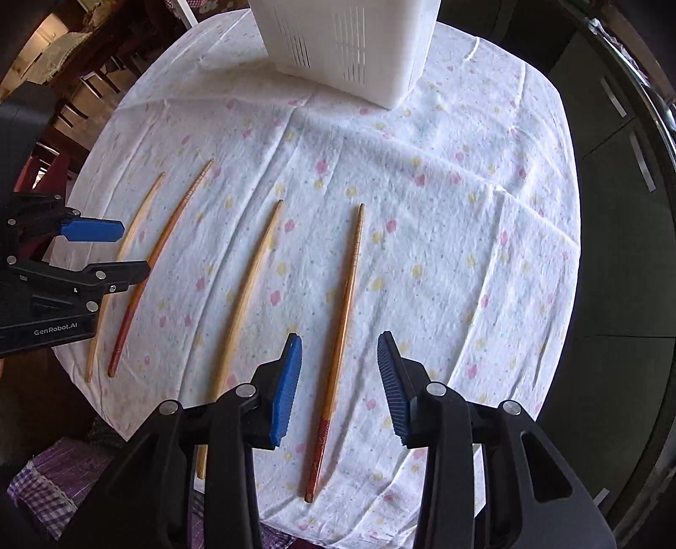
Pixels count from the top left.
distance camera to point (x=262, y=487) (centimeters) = 15.3
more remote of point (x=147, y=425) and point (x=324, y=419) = point (x=324, y=419)
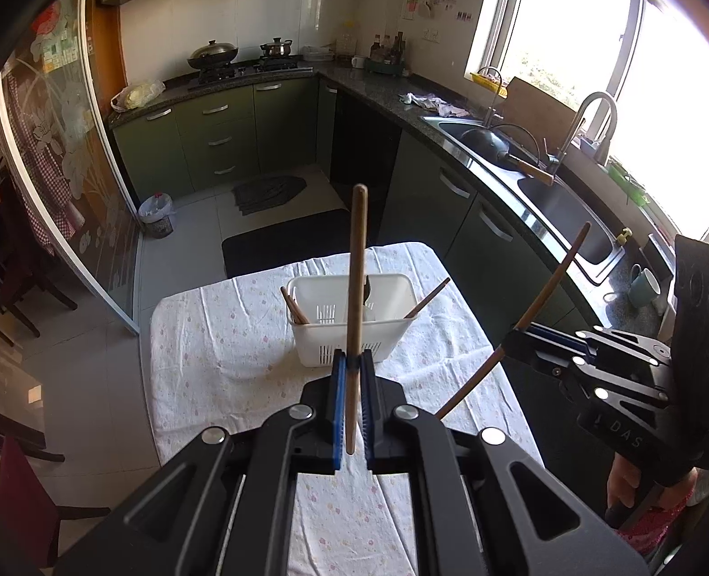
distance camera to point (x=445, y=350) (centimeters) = 45.5
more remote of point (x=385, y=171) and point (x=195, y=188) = point (x=195, y=188)
